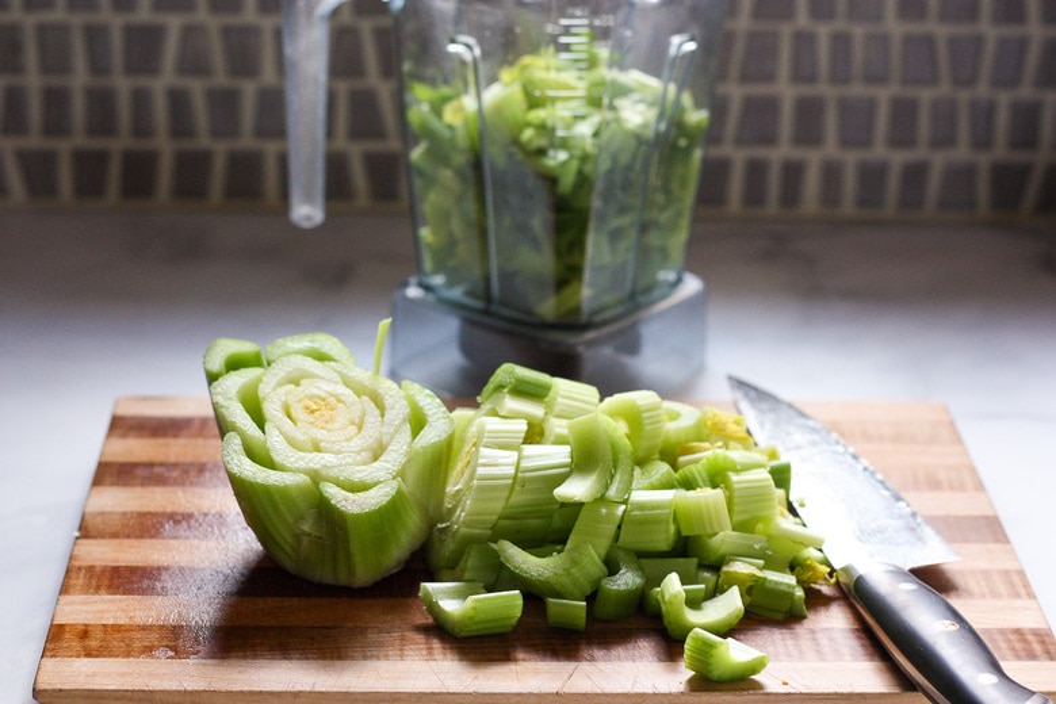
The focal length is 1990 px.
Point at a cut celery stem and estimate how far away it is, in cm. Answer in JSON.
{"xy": [555, 570], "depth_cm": 66.8}
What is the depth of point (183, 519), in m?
0.724
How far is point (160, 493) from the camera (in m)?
0.740
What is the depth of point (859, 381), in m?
0.881
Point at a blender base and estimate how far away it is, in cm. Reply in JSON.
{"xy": [543, 348], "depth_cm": 80.7}
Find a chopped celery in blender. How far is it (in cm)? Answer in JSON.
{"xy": [555, 187], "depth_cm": 78.0}
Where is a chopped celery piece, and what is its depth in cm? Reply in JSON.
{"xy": [326, 455], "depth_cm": 67.2}
